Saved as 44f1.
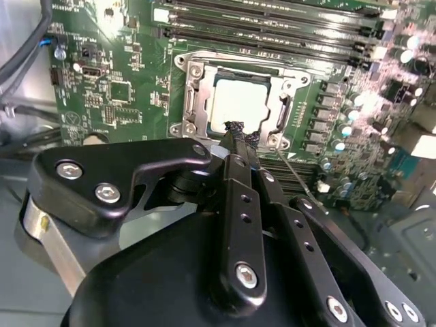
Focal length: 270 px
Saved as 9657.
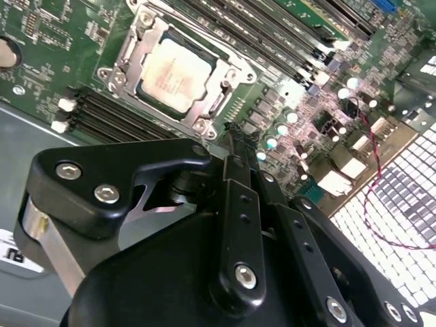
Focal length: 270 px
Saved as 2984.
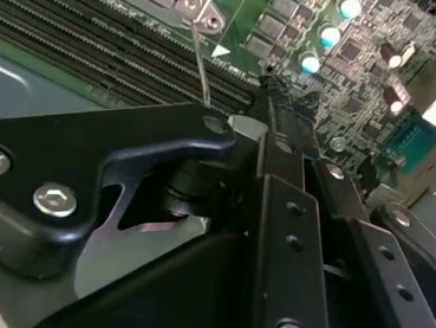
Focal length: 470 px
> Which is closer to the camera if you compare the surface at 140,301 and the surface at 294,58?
The surface at 140,301
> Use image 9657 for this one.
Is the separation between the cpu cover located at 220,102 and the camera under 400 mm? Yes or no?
Yes
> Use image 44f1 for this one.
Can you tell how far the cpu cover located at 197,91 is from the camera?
Roughly 204 mm
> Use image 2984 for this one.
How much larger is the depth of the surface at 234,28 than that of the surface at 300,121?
Roughly 59 mm
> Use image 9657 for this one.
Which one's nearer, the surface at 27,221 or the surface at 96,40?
The surface at 27,221
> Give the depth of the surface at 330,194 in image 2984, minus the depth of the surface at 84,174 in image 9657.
37 mm
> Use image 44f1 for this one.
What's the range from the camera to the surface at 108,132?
Roughly 227 mm
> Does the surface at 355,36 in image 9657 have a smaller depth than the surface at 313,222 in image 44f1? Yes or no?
No
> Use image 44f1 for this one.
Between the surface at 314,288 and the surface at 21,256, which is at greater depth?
The surface at 21,256
